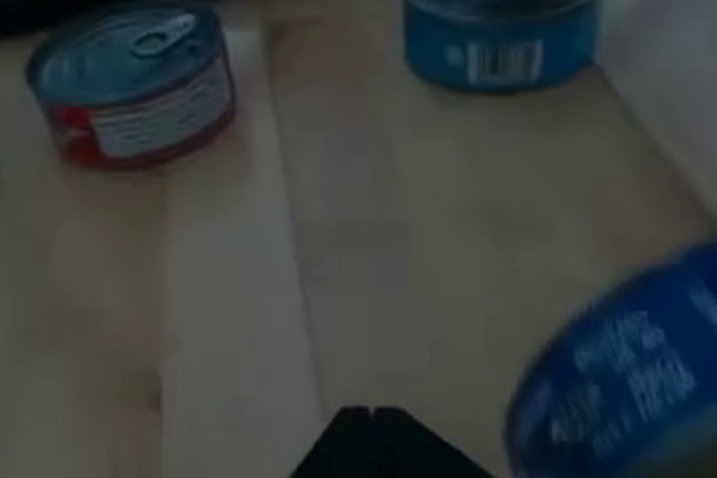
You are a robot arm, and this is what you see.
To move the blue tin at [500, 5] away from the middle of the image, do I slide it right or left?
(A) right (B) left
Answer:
A
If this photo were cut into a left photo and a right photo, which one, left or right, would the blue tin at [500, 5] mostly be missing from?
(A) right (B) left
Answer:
B
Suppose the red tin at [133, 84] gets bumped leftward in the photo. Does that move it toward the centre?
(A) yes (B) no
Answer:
B
